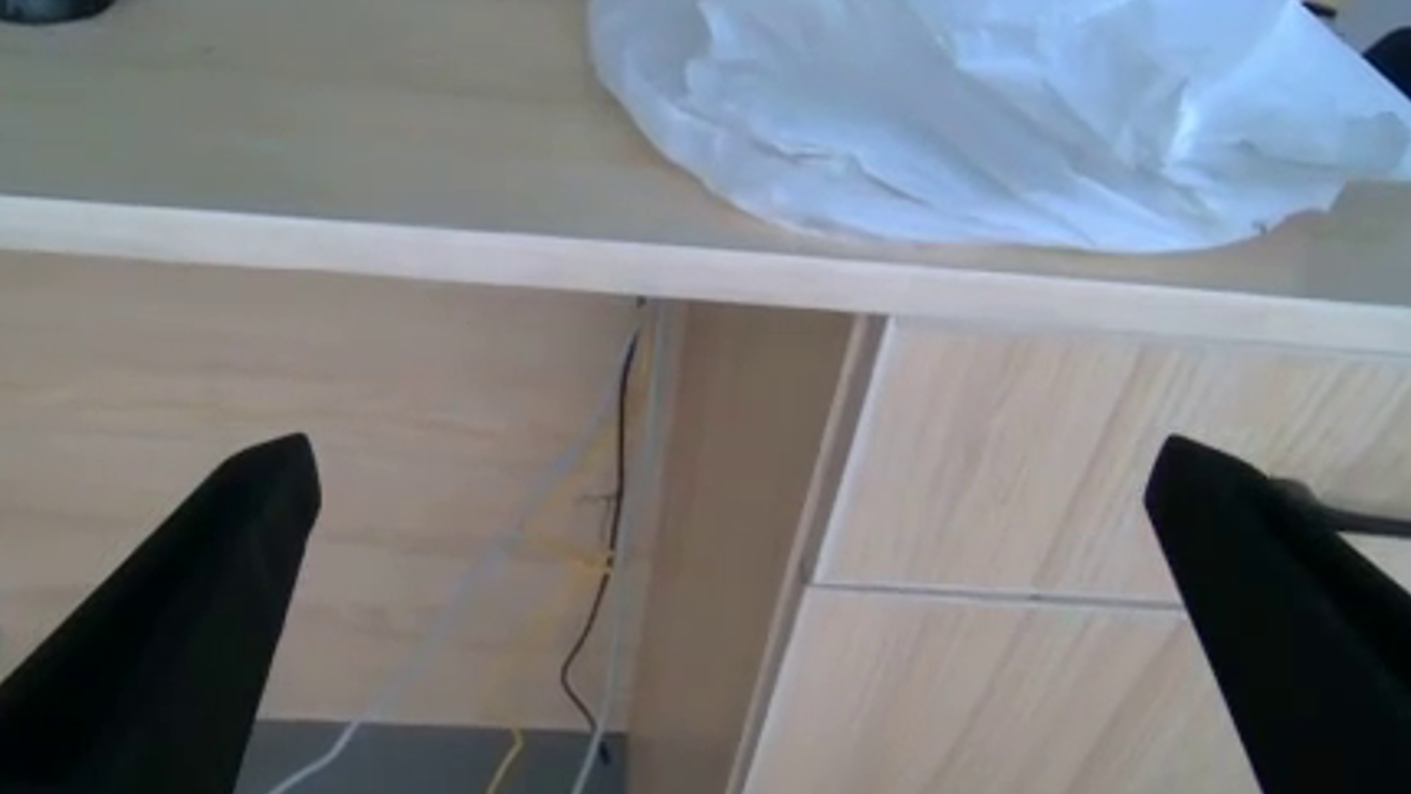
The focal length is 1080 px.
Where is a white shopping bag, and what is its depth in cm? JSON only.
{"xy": [992, 67], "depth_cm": 27.0}
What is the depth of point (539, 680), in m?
1.19
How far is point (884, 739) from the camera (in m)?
0.49
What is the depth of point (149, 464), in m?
0.95
